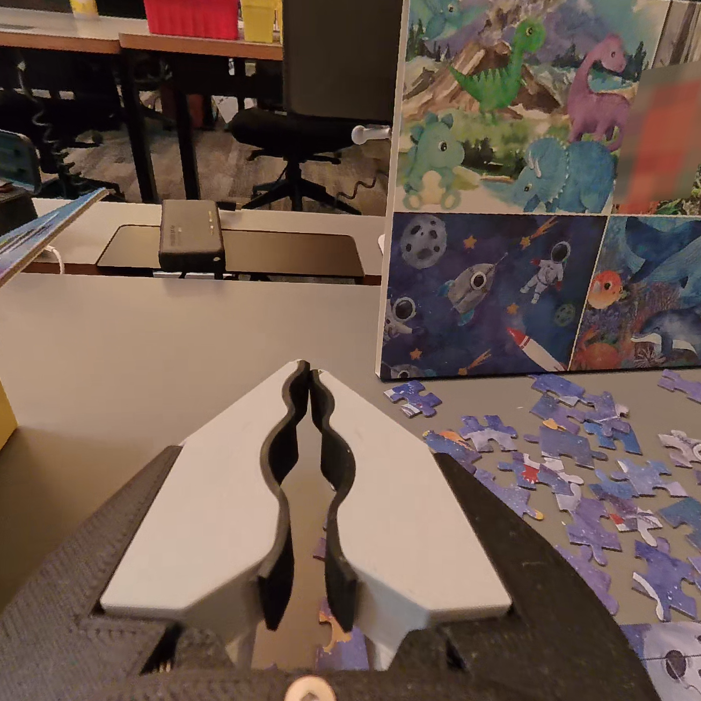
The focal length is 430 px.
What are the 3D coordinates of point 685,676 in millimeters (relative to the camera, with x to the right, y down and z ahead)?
(143, 141, 178)

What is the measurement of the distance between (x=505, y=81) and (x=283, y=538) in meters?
0.292

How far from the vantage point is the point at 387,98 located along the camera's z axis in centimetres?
29.0

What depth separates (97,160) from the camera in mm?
2820

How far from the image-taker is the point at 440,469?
0.090 meters

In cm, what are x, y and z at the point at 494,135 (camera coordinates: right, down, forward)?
(8.3, -12.3, 28.5)

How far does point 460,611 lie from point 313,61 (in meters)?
0.297

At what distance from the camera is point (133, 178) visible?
105.17 inches

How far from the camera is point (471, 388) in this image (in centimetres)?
32.2

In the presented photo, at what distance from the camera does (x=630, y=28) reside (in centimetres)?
28.7

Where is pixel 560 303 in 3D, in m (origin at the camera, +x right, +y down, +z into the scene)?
(0.148, -0.029, 0.329)

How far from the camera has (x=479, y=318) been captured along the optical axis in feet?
1.038

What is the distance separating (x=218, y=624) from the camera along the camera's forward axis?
0.191 feet

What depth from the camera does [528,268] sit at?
0.315 meters
